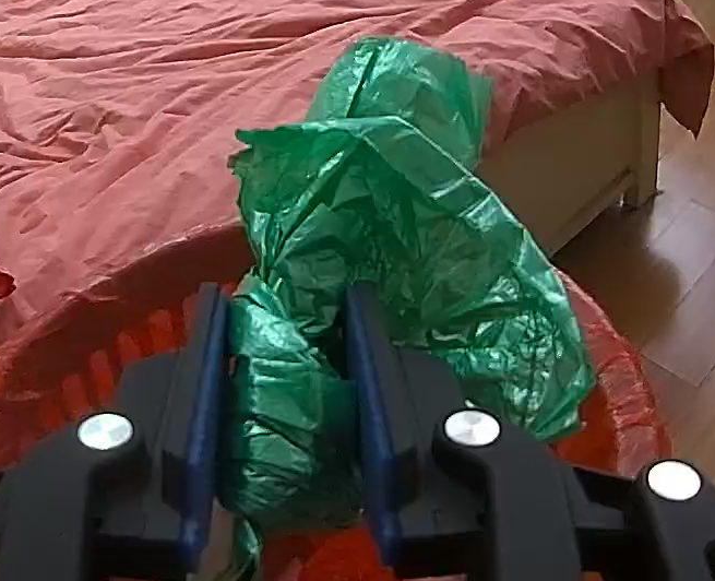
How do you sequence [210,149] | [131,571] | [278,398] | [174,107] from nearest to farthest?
1. [131,571]
2. [278,398]
3. [210,149]
4. [174,107]

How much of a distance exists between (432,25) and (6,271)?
695mm

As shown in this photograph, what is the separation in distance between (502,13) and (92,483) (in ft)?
3.294

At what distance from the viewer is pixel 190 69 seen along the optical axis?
3.476 feet

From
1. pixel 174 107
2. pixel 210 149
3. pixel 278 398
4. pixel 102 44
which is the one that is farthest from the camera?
pixel 102 44

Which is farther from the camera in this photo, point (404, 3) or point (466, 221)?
point (404, 3)

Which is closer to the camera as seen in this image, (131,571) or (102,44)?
(131,571)

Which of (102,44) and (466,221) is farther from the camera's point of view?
(102,44)

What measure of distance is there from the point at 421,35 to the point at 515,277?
0.906 m

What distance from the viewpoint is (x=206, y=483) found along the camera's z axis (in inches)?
3.23

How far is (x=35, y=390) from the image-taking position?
0.290 m

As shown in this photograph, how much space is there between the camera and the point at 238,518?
0.335ft

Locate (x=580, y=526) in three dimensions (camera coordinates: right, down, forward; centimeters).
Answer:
(2.6, 2.9, 7.3)

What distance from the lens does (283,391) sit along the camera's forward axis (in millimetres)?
103

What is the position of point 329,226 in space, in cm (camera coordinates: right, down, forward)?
(-0.5, -1.2, 12.5)

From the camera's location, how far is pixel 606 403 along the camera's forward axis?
0.706ft

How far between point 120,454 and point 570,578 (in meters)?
0.052

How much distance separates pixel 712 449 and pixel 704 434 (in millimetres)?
30

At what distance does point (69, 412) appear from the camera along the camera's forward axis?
30.8 centimetres

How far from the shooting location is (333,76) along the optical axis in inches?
5.87

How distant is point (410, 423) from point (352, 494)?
1.14 inches

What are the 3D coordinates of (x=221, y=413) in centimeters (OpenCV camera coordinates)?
(-2.0, 1.9, 10.0)

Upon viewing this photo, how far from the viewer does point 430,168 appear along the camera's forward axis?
4.96 inches
